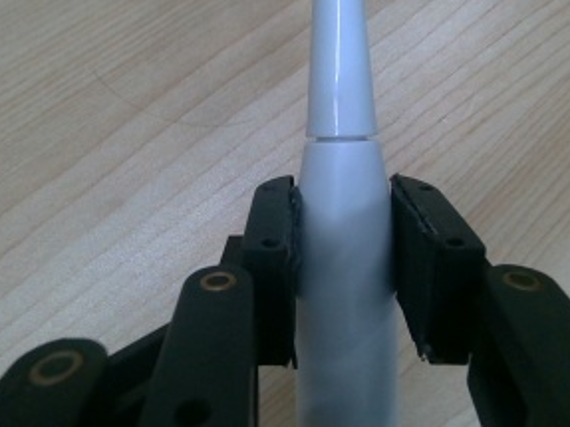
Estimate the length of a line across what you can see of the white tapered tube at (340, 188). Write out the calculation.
Actual size ~ 1.9 cm
Endpoints: (300, 190), (387, 187)
Size in pixels = sqrt((387 - 300)**2 + (190 - 187)**2) = 87 px
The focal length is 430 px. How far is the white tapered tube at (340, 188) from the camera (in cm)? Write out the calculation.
Distance from the camera = focal length * actual size / size in pixels = 430 * 1.9 / 87 = 9.4 cm
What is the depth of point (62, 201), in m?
0.140
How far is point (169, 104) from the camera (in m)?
0.146
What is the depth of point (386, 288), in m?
0.093
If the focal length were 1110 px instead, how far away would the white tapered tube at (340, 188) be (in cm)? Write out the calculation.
Distance from the camera = focal length * actual size / size in pixels = 1110 * 1.9 / 87 = 24.2 cm
